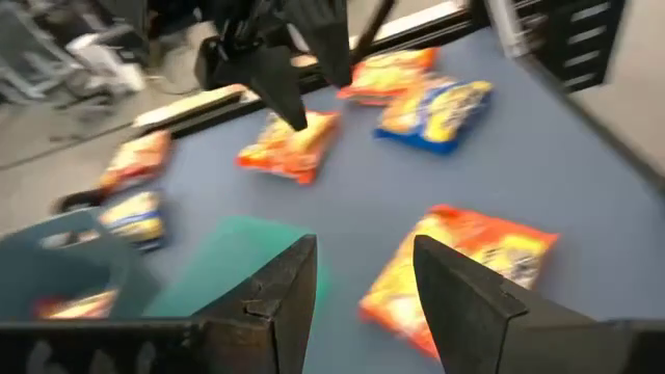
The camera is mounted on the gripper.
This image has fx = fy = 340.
Is the gripper's horizontal pixel coordinate larger or smaller than the yellow-and-blue noodle packet at (430, 115)'s, when x is measured from the left edge of the camera image?
Answer:
Smaller.
Should an alarm that triggers when the orange-red packet at (502, 243) is left of the gripper in the camera view stay silent?
Answer:
Yes.
Which side of the orange-red packet at (502, 243) would you tap to send it toward the middle of the picture, left or right?
Answer:
Right.
